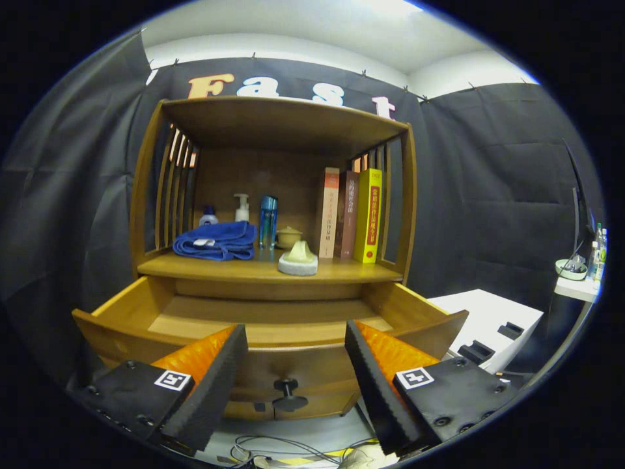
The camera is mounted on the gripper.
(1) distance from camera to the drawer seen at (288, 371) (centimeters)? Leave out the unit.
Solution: 18.6
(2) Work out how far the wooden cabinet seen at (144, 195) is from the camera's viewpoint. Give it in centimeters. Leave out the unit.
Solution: 30.7
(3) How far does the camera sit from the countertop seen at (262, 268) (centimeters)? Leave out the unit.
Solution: 41.2
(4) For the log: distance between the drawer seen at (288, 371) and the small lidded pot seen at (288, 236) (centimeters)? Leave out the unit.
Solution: 48.7
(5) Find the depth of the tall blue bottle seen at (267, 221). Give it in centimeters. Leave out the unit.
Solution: 64.5
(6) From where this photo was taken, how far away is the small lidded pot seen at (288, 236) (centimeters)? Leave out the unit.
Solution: 64.1
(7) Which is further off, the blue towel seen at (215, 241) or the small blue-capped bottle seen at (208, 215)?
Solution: small blue-capped bottle
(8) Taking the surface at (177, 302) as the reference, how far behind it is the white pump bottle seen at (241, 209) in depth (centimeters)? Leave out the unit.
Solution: 24.4
